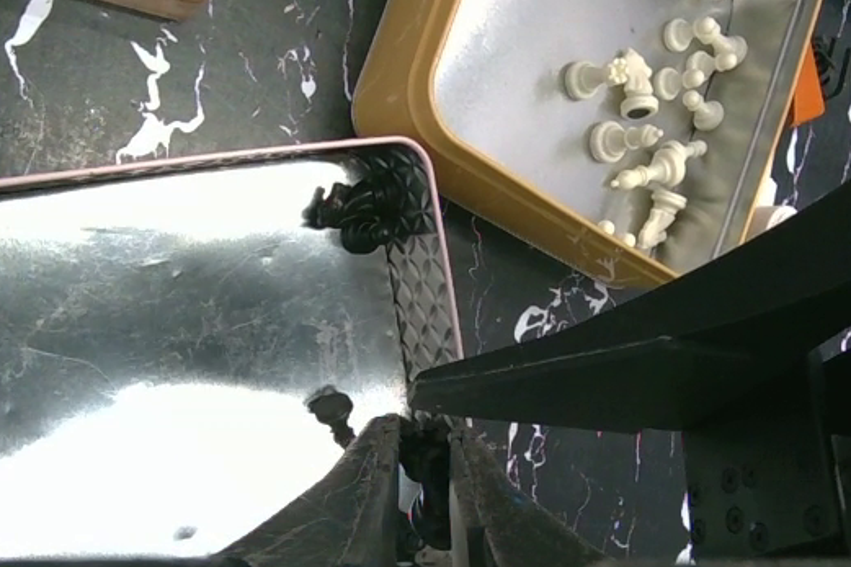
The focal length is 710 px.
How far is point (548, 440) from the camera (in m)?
0.360
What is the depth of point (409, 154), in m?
0.252
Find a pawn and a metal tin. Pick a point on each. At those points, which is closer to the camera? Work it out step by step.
Pawn: pixel (616, 141), depth ~ 34.1 cm
Metal tin: pixel (111, 435), depth ~ 24.8 cm
Depths: 24.8 < 34.1
Answer: metal tin
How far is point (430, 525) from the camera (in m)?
0.152
